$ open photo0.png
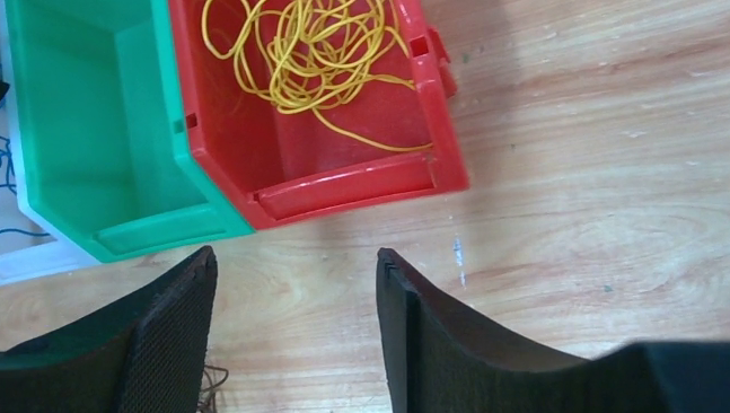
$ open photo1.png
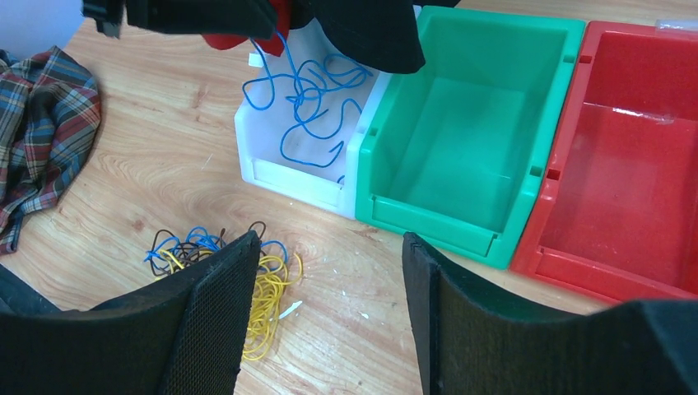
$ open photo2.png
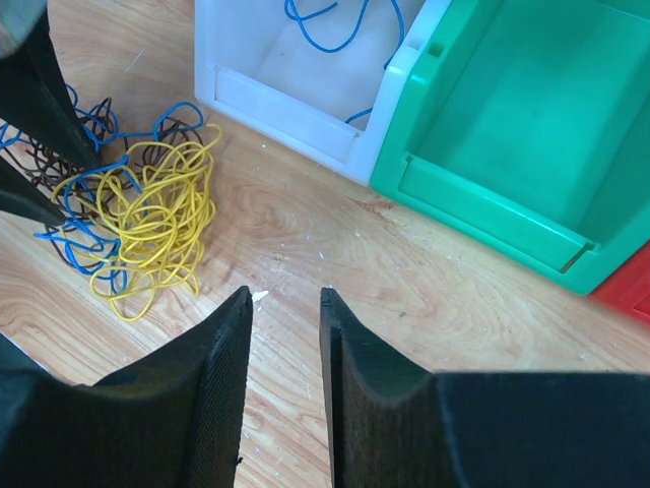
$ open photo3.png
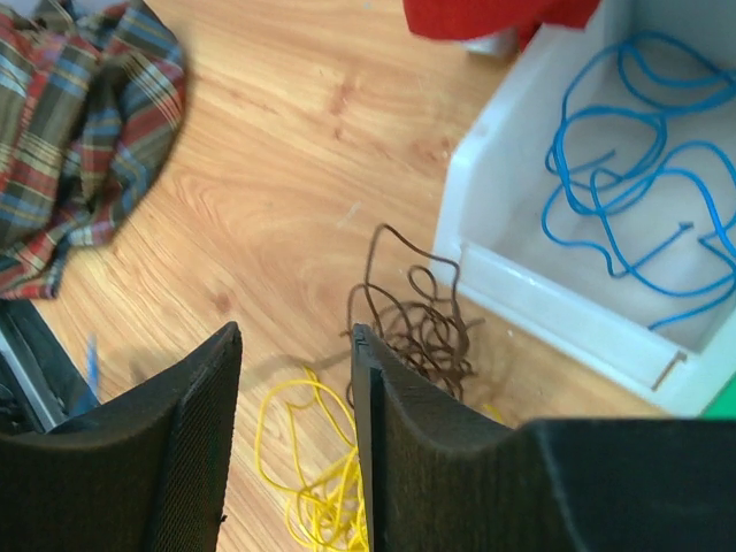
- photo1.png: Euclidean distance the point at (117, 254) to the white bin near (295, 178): 23.7 cm
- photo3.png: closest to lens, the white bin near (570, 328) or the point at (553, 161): The white bin near (570, 328)
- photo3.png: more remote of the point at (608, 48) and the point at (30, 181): The point at (30, 181)
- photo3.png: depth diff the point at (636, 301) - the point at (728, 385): 6.0 cm
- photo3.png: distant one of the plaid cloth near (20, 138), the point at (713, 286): The plaid cloth near (20, 138)
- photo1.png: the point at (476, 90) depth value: 33.5 cm
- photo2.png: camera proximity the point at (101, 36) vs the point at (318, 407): The point at (318, 407)
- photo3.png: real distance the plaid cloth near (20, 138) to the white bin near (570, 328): 39.7 cm
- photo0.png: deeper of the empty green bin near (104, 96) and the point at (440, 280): The empty green bin near (104, 96)
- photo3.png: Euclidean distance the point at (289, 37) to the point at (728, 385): 36.7 cm
